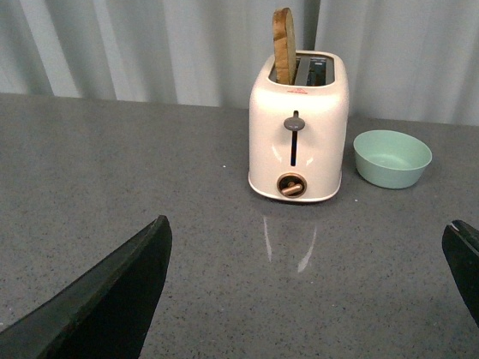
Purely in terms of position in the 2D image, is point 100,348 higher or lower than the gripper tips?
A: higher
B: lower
B
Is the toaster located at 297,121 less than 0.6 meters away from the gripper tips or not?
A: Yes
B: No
A
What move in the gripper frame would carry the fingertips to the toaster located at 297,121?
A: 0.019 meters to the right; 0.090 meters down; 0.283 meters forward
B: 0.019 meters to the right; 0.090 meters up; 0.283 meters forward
A
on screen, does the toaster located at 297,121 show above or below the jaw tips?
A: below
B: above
B
